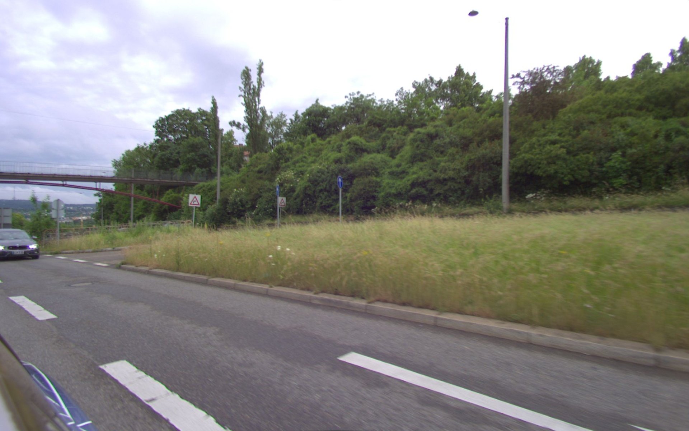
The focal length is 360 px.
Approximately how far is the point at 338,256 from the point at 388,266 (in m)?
1.01

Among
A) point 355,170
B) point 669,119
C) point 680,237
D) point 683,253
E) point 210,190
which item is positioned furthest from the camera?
point 210,190

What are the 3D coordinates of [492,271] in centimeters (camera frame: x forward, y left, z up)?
(558, -240, -87)

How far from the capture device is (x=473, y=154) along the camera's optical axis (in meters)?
24.0

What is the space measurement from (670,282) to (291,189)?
107 ft

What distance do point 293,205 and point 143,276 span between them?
24276 mm

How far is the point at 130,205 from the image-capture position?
70450 millimetres

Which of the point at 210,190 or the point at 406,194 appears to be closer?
the point at 406,194

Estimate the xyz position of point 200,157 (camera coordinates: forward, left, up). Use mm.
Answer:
(61728, 23976, 9512)

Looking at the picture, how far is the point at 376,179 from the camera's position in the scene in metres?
29.3

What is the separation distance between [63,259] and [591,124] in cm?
2944

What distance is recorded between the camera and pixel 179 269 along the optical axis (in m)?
10.3

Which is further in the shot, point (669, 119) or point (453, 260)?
point (669, 119)

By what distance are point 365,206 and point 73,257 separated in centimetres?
1864

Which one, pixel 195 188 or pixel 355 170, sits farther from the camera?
pixel 195 188

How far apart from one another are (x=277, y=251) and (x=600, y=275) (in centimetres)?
557

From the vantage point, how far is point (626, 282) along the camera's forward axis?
433 cm

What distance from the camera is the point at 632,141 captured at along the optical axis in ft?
60.3

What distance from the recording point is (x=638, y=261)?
4502 millimetres

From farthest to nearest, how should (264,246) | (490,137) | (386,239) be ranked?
(490,137)
(264,246)
(386,239)

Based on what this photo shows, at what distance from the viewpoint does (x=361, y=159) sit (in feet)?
111

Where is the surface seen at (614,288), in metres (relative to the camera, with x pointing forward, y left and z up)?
(4.52, -3.49, -0.91)

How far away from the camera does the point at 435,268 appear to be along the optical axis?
574 centimetres
